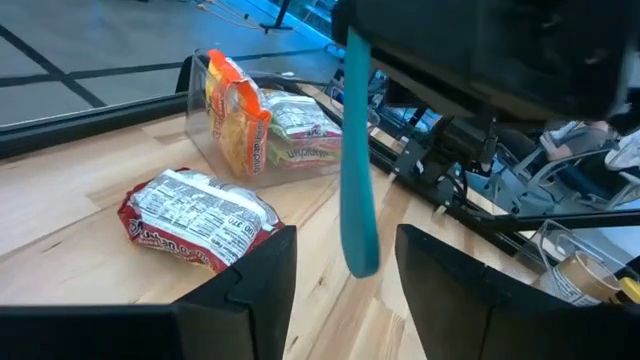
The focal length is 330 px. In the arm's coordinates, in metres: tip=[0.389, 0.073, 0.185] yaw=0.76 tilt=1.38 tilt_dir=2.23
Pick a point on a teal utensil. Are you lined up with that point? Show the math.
Teal utensil: at (356, 150)
Where the gripper would land if lowered straight down: (351, 239)
Gap right in the picture ≈ -0.012 m
Gap up in the picture ≈ 0.008 m
Picture right, in the arm's axes = (cos(yaw), sin(yaw)) = (cos(0.76), sin(0.76)) = (0.725, 0.689)
Picture up, in the arm's axes = (-sin(yaw), cos(yaw)) = (-0.689, 0.725)
Move = gap right · picture right + gap up · picture up = -0.012 · (0.725, 0.689) + 0.008 · (-0.689, 0.725) = (-0.014, -0.002) m
Goal = tip + move = (0.389, 0.073) + (-0.014, -0.002) = (0.375, 0.071) m
Distance to move = √((-0.014)² + (-0.002)²) = 0.014 m
Lined up (within 0.02 m)? 0.014 < 0.02, so yes
